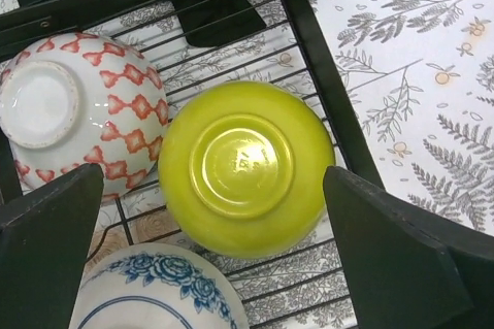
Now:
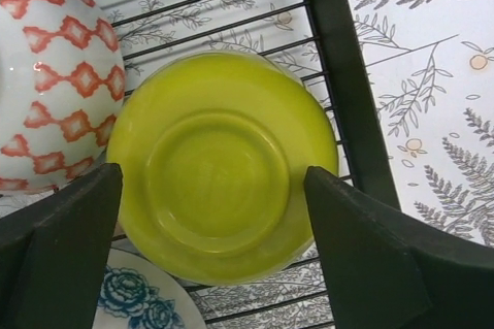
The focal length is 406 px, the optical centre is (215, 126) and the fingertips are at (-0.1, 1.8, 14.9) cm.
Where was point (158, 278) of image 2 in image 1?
[201, 264]
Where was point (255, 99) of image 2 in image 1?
[262, 104]
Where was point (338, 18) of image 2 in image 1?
[321, 51]
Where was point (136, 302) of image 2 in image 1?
[185, 276]
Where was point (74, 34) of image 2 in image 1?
[133, 75]
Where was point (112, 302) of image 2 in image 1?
[167, 275]
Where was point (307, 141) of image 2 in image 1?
[307, 136]
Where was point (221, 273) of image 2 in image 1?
[249, 244]
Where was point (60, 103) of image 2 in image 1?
[124, 123]
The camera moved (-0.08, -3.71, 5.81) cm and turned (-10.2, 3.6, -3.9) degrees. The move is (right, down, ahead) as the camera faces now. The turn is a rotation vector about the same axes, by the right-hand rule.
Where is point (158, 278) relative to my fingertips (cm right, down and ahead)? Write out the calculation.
In image 1: (201, 264)
Lens distortion: small
With the camera's turn undone = (201, 264) rotated by (10.2, -3.6, 3.9) degrees = (170, 186)
Disparity in y = 186 − 278 = -92 px
Pixels from centre = 186 − 126 = 60 px
Depth = (focal length × move down − pixels from centre × move ahead) / disparity = (406 × (-3.71) − 60 × 5.81) / (-92) = (-1506.26 − 348.6) / (-92) = -1854.86 / (-92) = 20.2 cm
Right of the camera = (x − centre x) × depth / focal length = (158 − 215) × 20.2 / 406 = -2.8 cm
Down from the camera = (y − centre y) × depth / focal length = (278 − 126) × 20.2 / 406 = 7.6 cm
Offset = (right, down, depth) − fingertips = (-2.8, 7.6, 20.2) − (-0.1, 1.8, 14.9) = (-2.7, 5.8, 5.3) cm
Between the fingers? no
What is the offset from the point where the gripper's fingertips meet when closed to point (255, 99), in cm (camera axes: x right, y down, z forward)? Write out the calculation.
In image 1: (262, 104)
Lens distortion: small
With the camera's turn undone = (262, 104) rotated by (10.2, -3.6, 3.9) degrees = (241, 33)
Disparity in y = 33 − 99 = -66 px
Pixels from centre = 33 − 126 = -93 px
Depth = (focal length × move down − pixels from centre × move ahead) / disparity = (406 × (-3.71) − (-93) × 5.81) / (-66) = (-1506.26 − (-540.33)) / (-66) = -965.93 / (-66) = 14.6 cm
Right of the camera = (x − centre x) × depth / focal length = (255 − 215) × 14.6 / 406 = 1.4 cm
Down from the camera = (y − centre y) × depth / focal length = (99 − 126) × 14.6 / 406 = -1.0 cm
Offset = (right, down, depth) − fingertips = (1.4, -1.0, 14.6) − (-0.1, 1.8, 14.9) = (1.5, -2.8, -0.3) cm
Between the fingers? no
